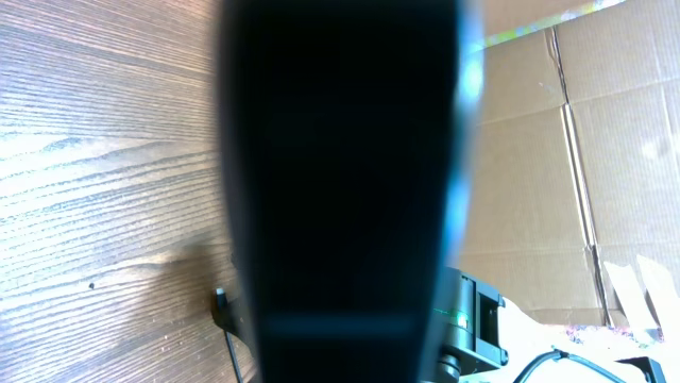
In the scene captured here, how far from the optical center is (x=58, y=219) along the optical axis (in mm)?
288

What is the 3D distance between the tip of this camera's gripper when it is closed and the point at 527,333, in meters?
0.269

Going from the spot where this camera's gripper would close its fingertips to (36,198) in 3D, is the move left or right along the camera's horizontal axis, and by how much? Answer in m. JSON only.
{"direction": "left", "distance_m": 0.247}

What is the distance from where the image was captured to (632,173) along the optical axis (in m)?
0.863

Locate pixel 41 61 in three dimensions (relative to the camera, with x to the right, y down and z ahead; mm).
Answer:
(-259, -114, 297)

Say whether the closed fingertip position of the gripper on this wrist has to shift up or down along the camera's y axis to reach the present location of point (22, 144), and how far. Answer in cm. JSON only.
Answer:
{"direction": "up", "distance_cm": 7.3}

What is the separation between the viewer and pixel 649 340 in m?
0.878

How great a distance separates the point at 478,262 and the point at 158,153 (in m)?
0.969

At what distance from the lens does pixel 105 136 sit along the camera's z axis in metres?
0.331

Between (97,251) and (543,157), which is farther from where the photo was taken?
(543,157)

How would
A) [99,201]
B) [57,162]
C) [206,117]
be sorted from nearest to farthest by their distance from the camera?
1. [57,162]
2. [99,201]
3. [206,117]

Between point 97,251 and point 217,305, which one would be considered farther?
point 217,305

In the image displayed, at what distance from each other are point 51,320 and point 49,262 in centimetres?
4.6

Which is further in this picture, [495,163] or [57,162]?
[495,163]

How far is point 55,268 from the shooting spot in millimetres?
281

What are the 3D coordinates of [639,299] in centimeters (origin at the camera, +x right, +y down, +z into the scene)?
(76.8, 27.6, 88.0)

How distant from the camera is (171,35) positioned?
414 mm

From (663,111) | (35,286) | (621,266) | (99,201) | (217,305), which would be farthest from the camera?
(621,266)

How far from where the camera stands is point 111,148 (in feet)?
1.093

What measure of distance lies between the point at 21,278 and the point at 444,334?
32.5 centimetres

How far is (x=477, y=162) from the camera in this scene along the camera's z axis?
40.97 inches

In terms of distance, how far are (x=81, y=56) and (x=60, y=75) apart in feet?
0.095

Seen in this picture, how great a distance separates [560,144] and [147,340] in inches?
40.42

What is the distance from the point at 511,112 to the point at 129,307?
3.316 feet

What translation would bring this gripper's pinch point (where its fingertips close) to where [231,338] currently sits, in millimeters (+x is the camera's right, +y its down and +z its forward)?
(-132, 143, 320)

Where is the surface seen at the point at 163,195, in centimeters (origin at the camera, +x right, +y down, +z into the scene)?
(-19.2, 0.3, 37.2)

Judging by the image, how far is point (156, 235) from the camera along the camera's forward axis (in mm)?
358
